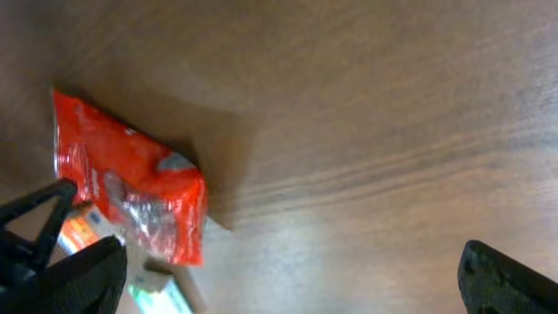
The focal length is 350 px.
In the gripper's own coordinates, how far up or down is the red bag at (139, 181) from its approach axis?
8.2 cm down
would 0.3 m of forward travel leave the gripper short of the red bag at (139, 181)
no
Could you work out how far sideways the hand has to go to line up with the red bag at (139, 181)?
12.1 cm left
